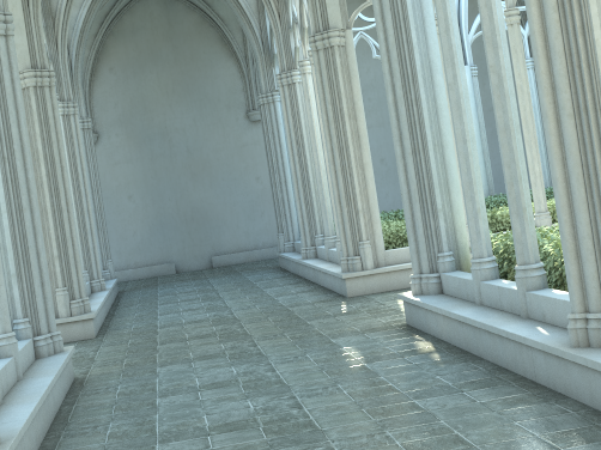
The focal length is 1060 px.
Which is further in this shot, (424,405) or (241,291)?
(241,291)

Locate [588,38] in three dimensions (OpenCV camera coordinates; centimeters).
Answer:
(191, -124, 706)

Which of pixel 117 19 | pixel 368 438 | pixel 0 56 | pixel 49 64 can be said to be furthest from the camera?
pixel 117 19

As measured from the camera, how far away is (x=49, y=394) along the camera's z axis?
9489 mm

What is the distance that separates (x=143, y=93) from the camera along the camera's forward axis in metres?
28.5

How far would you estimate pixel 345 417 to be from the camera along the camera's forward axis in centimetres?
788

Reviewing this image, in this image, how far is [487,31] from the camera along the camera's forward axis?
897 centimetres

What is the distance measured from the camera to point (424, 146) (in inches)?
459

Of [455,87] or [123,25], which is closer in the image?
[455,87]

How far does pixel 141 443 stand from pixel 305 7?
11.8 m

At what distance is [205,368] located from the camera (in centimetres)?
1121

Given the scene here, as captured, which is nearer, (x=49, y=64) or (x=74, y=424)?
(x=74, y=424)

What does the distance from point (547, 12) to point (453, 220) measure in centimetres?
485

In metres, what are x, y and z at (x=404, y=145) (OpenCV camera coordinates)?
(1.15, -0.89, 11.83)

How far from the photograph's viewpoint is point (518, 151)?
9.00 m

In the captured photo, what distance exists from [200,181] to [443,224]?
17705 millimetres

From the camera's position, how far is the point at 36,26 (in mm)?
15813

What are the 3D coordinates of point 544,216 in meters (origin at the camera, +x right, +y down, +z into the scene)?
(3.83, -0.15, 16.84)

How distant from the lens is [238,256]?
1133 inches

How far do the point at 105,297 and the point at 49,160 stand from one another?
12.9ft

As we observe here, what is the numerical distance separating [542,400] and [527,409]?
0.88 feet

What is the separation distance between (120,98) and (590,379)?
75.1 feet

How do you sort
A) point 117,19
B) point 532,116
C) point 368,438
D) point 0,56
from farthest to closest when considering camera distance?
point 117,19 → point 532,116 → point 0,56 → point 368,438
